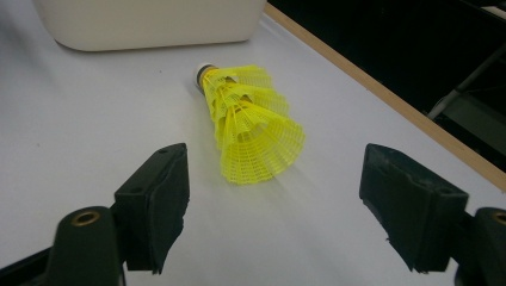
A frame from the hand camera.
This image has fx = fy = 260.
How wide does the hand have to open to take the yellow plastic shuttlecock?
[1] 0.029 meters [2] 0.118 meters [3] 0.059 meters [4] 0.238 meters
[3] 0.059 meters
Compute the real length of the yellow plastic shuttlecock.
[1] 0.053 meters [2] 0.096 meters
[2] 0.096 meters
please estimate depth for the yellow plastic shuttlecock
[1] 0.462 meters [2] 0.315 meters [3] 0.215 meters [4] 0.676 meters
[3] 0.215 meters
